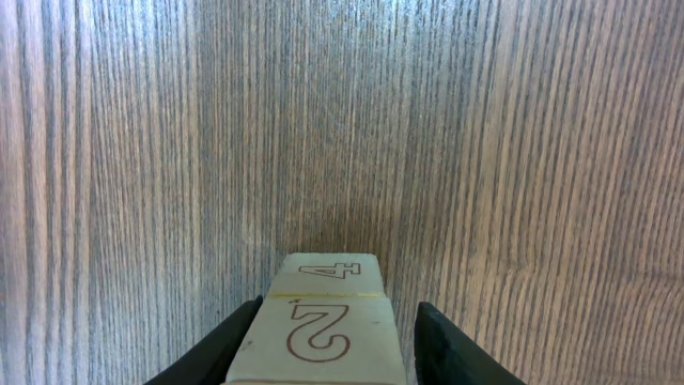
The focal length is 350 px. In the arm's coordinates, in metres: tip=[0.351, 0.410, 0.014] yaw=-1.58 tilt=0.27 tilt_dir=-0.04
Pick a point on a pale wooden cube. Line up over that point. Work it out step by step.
Pale wooden cube: pixel (319, 340)
Where the gripper would land: (338, 284)
Offset right in the image ~ -0.004 m
Offset up in the image ~ 0.012 m (as if seen from straight overhead; perspective puts the point's pixel below the landing spot)
Image right, in the arm's axes = (cos(yaw), sin(yaw)) = (cos(-1.58), sin(-1.58)) = (-0.009, -1.000)
Image up, in the arm's axes = (-sin(yaw), cos(yaw)) = (1.000, -0.009)
Move = offset right * image right + offset up * image up = -0.004 * (-0.009, -1.000) + 0.012 * (1.000, -0.009) = (0.012, 0.004) m
Goal = tip + move = (0.351, 0.410) + (0.012, 0.004) = (0.363, 0.414) m
Length of the move = sqrt(0.012**2 + 0.004**2) = 0.013 m
Lined up before the move (within 0.02 m)? 0.013 < 0.02, so yes
